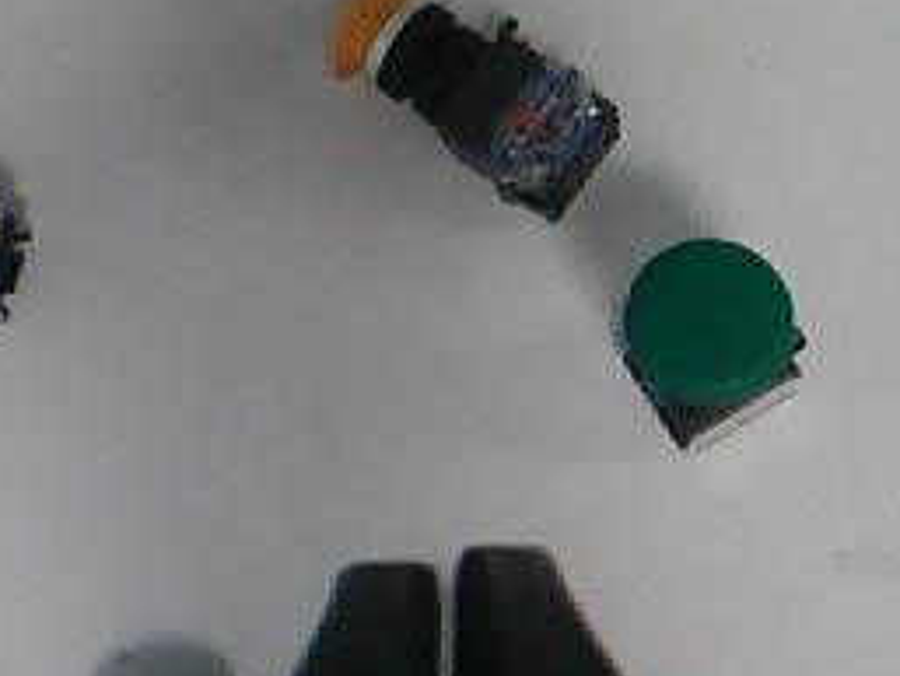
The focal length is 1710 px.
### will need to grip the green button seen at (712, 330), how wide is it
Report lengths in millimeters. Just the number.
38

### distance camera the green button seen at (712, 330)
Report lengths in millimeters. Just the number.
387

